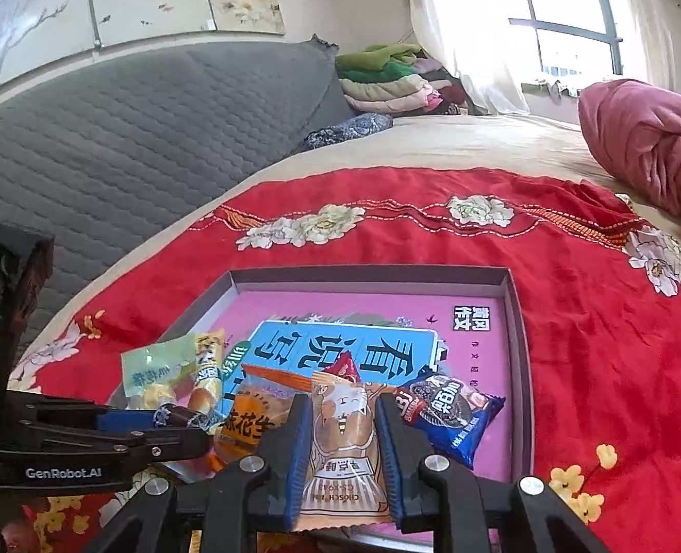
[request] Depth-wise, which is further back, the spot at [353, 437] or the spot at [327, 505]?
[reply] The spot at [353, 437].
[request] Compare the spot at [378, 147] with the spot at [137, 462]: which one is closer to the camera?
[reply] The spot at [137, 462].
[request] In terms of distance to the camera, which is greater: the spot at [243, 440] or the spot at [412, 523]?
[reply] The spot at [243, 440].
